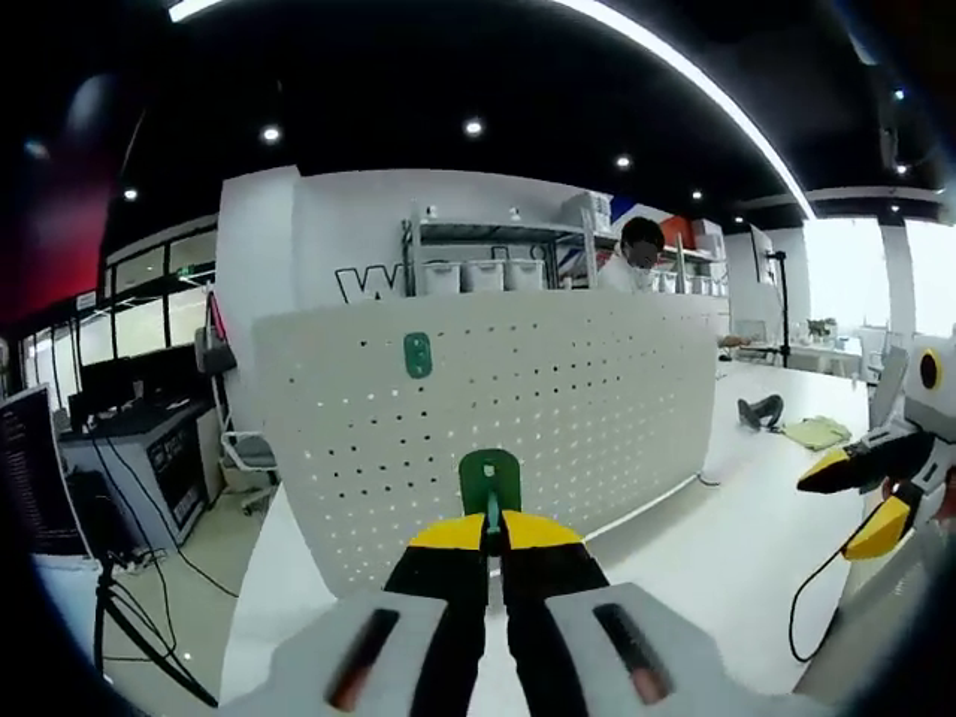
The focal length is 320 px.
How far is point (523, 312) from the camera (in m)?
0.34
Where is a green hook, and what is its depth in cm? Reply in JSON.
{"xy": [489, 483], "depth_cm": 12.3}
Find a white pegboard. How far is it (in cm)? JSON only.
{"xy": [510, 405], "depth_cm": 34.7}
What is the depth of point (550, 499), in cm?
38.8
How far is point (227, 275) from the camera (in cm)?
179.4
